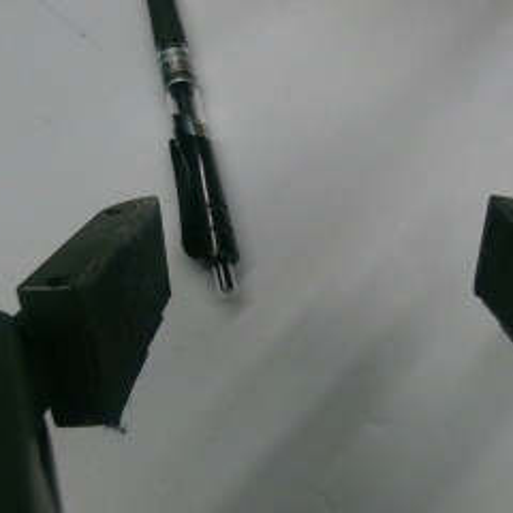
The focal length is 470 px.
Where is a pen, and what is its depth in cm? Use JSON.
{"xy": [195, 169], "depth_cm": 14.8}
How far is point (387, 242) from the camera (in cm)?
14.3
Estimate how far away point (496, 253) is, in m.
0.100
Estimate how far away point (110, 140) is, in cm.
16.5
